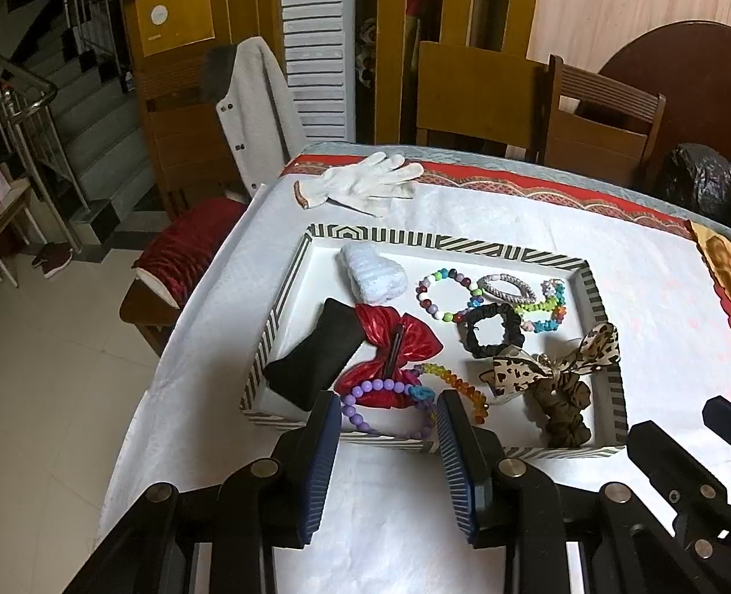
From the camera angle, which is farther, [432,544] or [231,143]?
[231,143]

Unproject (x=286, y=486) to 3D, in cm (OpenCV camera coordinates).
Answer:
(-2.0, 4.5, 7.6)

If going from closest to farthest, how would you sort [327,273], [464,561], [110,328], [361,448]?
[464,561] < [361,448] < [327,273] < [110,328]

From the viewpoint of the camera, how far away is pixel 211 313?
371 millimetres

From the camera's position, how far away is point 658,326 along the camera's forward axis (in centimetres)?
34.3

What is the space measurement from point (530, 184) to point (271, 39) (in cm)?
84.2

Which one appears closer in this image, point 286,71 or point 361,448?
point 361,448

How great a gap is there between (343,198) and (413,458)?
1.143 feet

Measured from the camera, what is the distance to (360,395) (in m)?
0.29

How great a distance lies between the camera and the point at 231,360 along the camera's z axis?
333mm

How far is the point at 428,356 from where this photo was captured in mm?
326

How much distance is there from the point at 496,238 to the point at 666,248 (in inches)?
13.10

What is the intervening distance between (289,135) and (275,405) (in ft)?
2.76

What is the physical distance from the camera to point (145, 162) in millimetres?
2049

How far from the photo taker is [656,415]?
0.889 ft

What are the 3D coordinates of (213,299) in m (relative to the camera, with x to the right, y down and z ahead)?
(-0.175, 0.002, 0.384)

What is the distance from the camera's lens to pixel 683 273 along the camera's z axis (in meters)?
0.41

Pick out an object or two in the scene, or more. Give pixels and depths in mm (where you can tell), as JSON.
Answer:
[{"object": "purple bead bracelet", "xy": [373, 401]}, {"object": "black pouch", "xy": [314, 363], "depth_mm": 296}, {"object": "white glove", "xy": [367, 183], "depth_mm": 505}, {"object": "striped tray", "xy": [448, 244], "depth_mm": 390}, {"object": "red bow", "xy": [396, 343], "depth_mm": 314}]
